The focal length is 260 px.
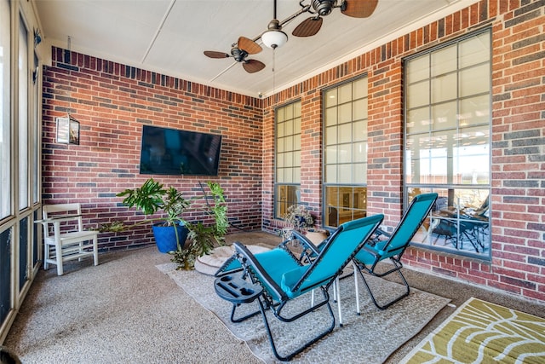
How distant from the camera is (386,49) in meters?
3.47

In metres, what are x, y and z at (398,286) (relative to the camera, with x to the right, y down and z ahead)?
(1.31, 1.08, 2.74)

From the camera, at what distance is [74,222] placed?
12.4 feet

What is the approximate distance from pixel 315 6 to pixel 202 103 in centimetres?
327

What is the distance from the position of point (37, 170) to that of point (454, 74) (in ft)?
17.1

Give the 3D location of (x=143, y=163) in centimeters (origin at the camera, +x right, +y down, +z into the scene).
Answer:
(-207, -30, 423)

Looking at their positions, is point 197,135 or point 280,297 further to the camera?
point 197,135

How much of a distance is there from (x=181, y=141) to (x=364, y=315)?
12.4 ft

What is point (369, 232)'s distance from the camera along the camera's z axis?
195 cm

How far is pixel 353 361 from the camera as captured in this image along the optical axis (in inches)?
63.9

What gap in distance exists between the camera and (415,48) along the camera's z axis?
3.18 meters

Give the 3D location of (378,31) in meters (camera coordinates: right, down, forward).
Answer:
(1.33, -1.89, 3.30)

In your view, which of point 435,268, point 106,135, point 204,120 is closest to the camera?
point 435,268

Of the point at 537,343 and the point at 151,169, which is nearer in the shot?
the point at 537,343

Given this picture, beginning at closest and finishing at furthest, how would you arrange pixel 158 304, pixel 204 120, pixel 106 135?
1. pixel 158 304
2. pixel 106 135
3. pixel 204 120

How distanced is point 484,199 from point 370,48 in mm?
2363

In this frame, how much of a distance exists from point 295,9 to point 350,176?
2352mm

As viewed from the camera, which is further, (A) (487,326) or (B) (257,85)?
(B) (257,85)

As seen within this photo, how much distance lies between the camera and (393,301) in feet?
7.75

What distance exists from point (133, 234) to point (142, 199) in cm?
121

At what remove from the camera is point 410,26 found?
3.19 metres

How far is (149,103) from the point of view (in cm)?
439

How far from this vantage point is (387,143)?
3.46 m
